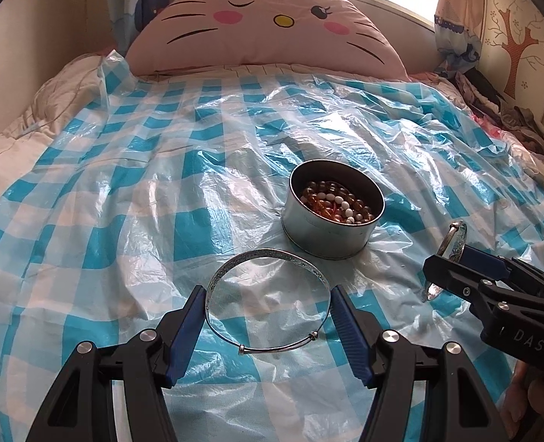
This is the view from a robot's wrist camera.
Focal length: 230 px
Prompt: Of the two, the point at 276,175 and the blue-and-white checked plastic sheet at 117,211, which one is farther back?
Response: The point at 276,175

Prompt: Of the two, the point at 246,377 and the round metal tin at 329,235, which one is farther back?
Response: The round metal tin at 329,235

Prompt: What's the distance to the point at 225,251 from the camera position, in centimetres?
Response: 19.7 centimetres

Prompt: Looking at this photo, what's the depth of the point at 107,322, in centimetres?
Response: 14.0 centimetres

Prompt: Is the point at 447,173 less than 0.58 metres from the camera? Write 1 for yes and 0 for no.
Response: 1

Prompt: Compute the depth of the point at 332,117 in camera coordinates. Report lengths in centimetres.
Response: 41.2 centimetres

